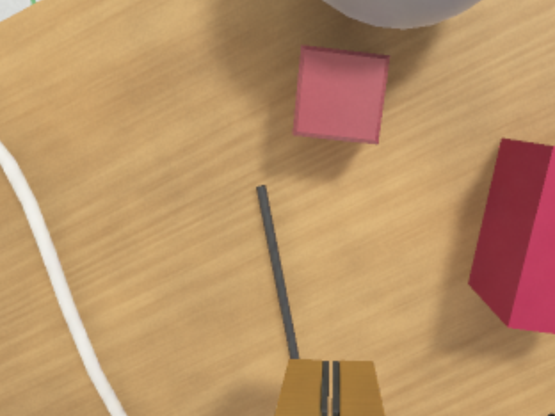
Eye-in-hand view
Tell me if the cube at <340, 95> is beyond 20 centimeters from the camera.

No

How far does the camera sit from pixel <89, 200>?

Roughly 16.8 centimeters

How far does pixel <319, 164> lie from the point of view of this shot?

Roughly 16.1 centimeters

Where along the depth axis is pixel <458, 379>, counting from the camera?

Roughly 17.4 centimeters

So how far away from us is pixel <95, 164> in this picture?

Roughly 16.6 centimeters

